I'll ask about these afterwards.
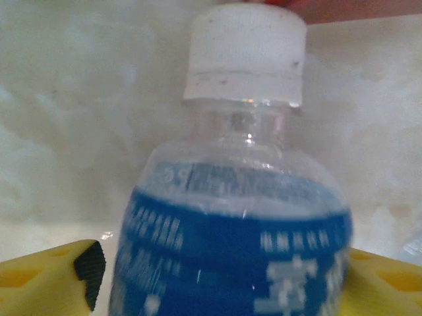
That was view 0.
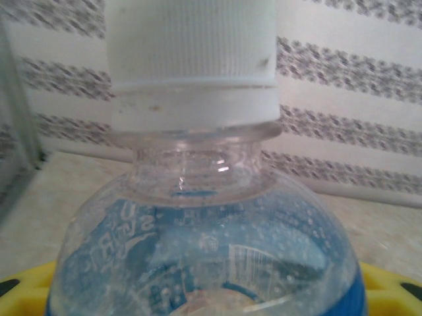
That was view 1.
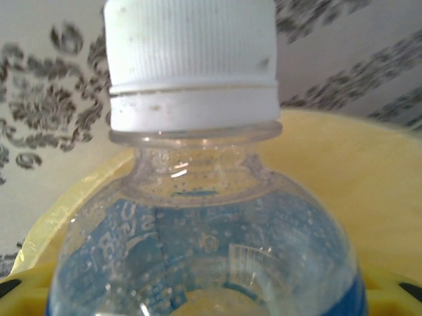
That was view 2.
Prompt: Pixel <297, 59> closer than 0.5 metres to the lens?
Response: yes

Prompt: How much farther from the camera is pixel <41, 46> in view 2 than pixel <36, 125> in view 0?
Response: 0.026 metres

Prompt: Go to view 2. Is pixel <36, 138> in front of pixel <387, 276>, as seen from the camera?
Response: no

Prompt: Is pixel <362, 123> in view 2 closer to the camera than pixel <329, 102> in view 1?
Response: yes

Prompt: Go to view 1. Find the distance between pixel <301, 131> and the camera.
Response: 0.618 metres

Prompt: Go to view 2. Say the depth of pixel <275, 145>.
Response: 0.179 metres

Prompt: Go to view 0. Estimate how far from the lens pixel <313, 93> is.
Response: 0.097 metres

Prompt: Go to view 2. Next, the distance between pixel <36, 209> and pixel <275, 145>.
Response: 0.185 metres

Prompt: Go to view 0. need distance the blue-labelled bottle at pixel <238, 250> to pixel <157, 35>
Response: 0.075 metres

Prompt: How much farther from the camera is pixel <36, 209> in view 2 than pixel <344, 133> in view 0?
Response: 0.094 metres

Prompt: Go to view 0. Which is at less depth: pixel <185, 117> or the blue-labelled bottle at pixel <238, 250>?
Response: the blue-labelled bottle at pixel <238, 250>

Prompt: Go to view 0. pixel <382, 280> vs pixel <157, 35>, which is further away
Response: pixel <157, 35>

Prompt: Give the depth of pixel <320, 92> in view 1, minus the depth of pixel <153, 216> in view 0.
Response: 0.484 metres

